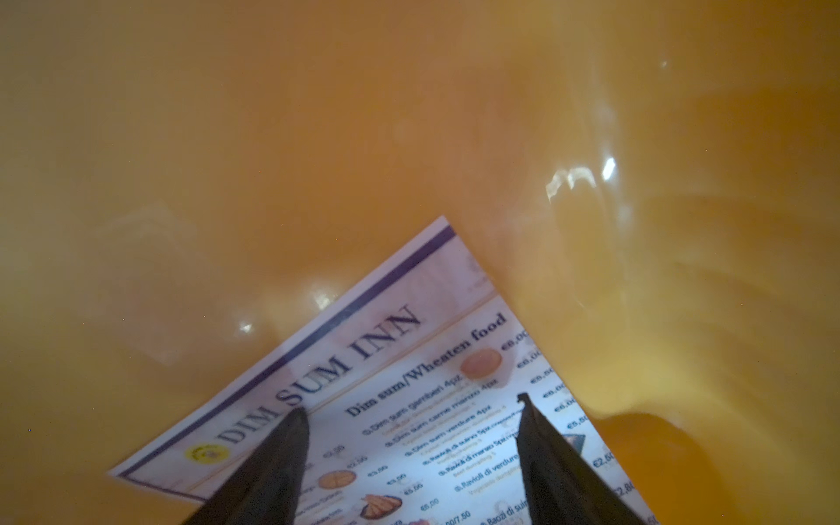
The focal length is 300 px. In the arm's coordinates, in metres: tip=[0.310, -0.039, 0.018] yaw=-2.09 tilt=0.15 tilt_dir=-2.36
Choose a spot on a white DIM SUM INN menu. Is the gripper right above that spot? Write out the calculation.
White DIM SUM INN menu: pixel (407, 370)
Where the gripper would land: (411, 405)
Gap right in the image ≈ -0.001 m
Gap up in the image ≈ 0.016 m
Image right, in the arm's axes = (cos(yaw), sin(yaw)) = (cos(-2.09), sin(-2.09)) = (-0.496, -0.868)
Image up, in the arm's axes = (-sin(yaw), cos(yaw)) = (0.868, -0.496)
Move = gap right · image right + gap up · image up = -0.001 · (-0.496, -0.868) + 0.016 · (0.868, -0.496) = (0.014, -0.007) m
Target = tip + move = (0.310, -0.039) + (0.014, -0.007) = (0.324, -0.046) m
Length of the move = √(0.014² + (-0.007)²) = 0.016 m
Lined up (within 0.02 m)? 0.016 < 0.02, so yes
